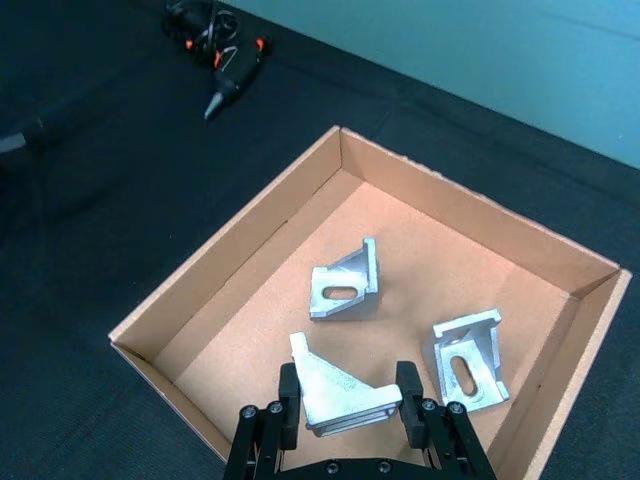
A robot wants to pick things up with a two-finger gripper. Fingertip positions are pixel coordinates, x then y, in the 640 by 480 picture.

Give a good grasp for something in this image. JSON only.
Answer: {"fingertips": [[330, 249], [385, 329]]}

